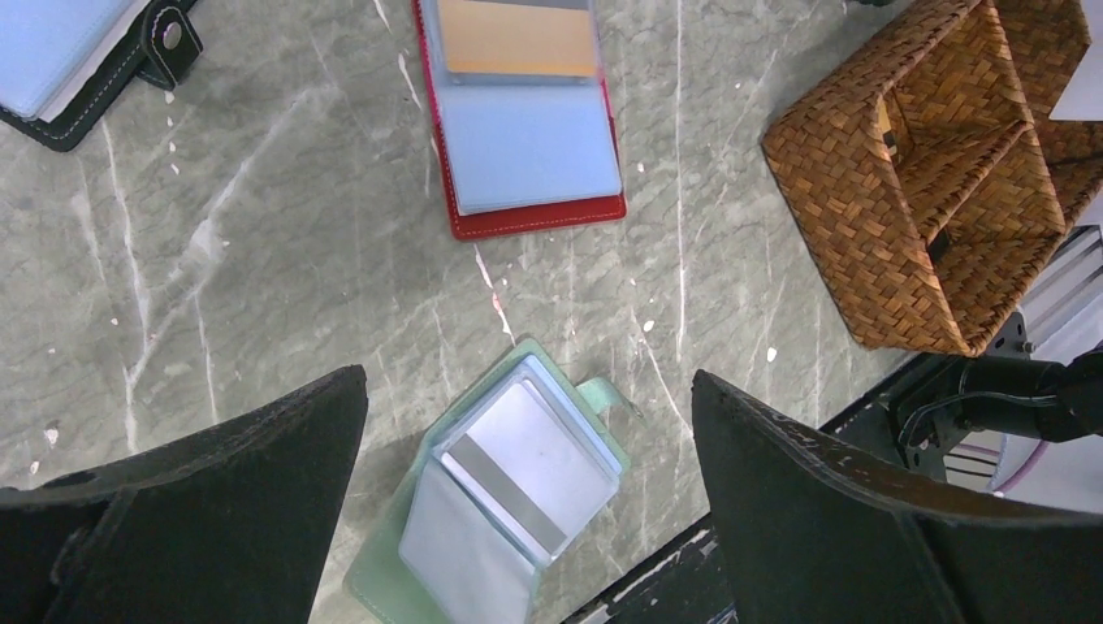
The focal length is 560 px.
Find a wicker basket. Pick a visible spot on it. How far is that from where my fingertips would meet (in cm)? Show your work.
Where the fingertips would meet: at (527, 381), depth ≈ 14.9 cm
Wicker basket: at (931, 221), depth ≈ 34.7 cm
Forward = object depth - fingertip depth = 34.7 - 14.9 = 19.8 cm
Right of the fingertips ≈ 24.5 cm
Down from the fingertips ≈ -7.6 cm
Distance = √(forward² + right² + down²) = √(19.8² + 24.5² + (-7.6)²) = 32.4 cm
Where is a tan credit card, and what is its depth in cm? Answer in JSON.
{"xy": [530, 38], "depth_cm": 29.1}
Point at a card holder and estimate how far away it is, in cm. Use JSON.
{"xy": [155, 52], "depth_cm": 19.6}
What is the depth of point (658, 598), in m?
0.352
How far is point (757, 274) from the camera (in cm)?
38.1
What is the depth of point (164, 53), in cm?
20.4
